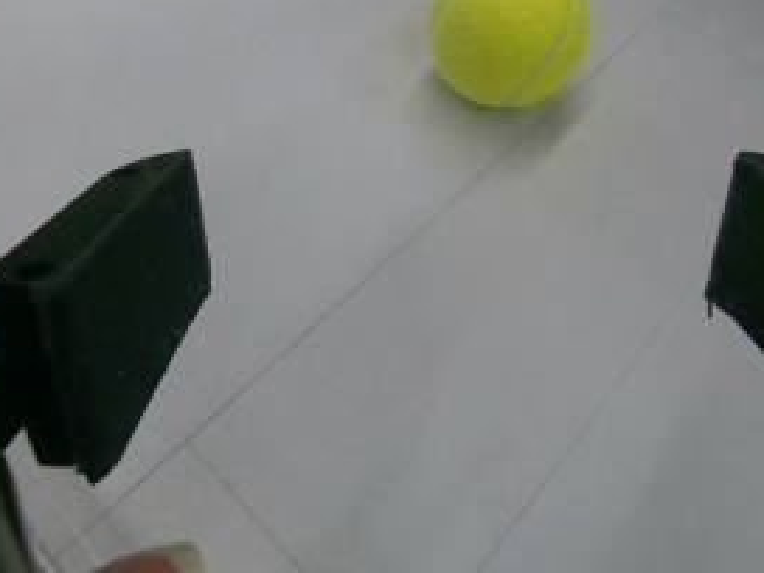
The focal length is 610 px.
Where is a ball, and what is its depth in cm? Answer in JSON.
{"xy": [509, 21], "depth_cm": 22.6}
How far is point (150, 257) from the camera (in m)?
0.082
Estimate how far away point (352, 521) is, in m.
0.182
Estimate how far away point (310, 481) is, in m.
0.186
